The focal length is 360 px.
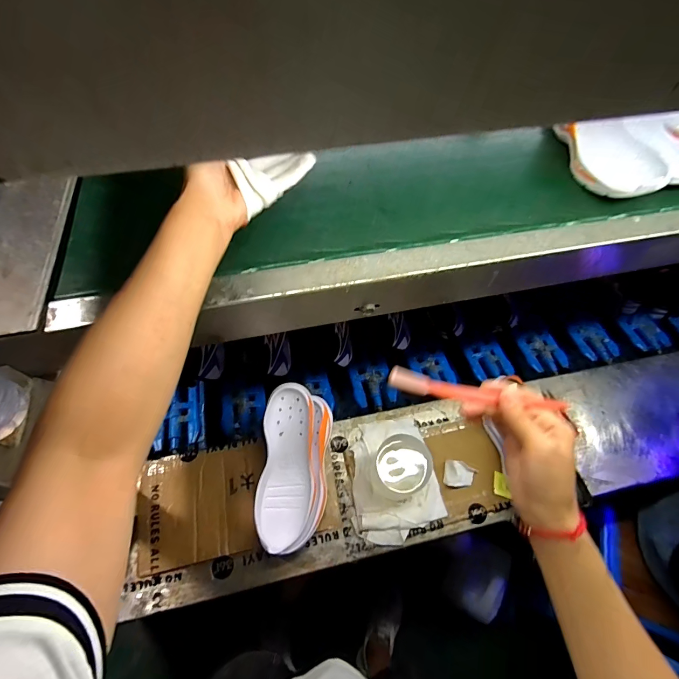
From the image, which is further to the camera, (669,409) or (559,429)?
(669,409)

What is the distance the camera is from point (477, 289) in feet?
1.574

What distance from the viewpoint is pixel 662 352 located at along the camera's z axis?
87.8 cm

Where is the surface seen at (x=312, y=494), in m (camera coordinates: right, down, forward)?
(-0.043, 0.247, 0.570)

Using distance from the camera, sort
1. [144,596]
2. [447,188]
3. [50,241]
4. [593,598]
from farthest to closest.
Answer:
1. [144,596]
2. [447,188]
3. [50,241]
4. [593,598]

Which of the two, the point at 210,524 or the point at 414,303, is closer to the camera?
the point at 414,303

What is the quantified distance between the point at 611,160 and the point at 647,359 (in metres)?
0.555

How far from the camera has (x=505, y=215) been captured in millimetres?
473

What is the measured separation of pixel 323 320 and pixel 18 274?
13.12 inches

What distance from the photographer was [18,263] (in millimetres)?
386

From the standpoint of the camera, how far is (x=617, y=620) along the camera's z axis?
10.69 inches

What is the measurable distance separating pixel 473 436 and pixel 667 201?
0.466 metres

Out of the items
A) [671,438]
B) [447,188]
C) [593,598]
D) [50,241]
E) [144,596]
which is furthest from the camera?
[671,438]

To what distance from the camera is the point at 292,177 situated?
0.365 m

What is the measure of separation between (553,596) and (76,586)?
354 mm

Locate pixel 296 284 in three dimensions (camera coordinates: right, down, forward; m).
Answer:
(-0.049, -0.062, 0.403)

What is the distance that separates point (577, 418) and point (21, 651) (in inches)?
33.49

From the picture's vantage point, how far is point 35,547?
0.187m

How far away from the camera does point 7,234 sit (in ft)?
1.339

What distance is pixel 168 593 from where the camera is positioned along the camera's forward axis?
1.823 feet

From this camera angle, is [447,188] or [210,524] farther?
[210,524]

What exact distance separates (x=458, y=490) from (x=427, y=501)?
0.213ft

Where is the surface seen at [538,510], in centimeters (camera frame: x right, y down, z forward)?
(17.1, 14.7, 30.6)
